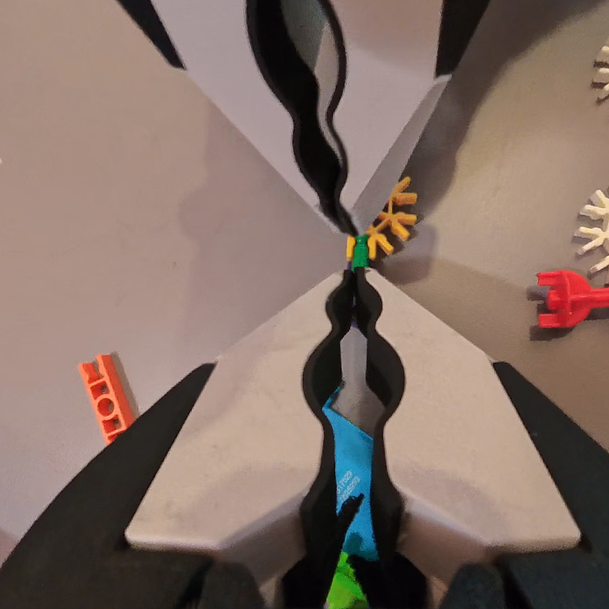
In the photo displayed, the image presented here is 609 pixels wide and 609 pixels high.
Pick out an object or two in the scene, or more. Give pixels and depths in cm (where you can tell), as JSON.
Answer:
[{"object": "green rod", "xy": [361, 250], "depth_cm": 16.4}, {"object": "red rod", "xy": [608, 299], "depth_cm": 14.0}, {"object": "yellow connector", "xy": [394, 219]}]

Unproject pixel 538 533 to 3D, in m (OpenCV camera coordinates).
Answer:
(0.032, 0.031, 0.060)

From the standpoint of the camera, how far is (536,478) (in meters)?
0.07

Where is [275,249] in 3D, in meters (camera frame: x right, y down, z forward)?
(-0.009, -0.020, 0.179)

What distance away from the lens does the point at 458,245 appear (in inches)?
6.49

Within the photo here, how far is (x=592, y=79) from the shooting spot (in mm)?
161

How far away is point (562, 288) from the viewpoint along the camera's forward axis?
0.467 feet

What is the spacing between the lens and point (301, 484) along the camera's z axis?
70 millimetres

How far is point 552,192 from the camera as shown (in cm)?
16.0

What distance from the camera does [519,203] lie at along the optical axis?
0.16m

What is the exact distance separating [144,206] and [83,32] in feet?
0.26

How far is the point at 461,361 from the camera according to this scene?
0.09 metres
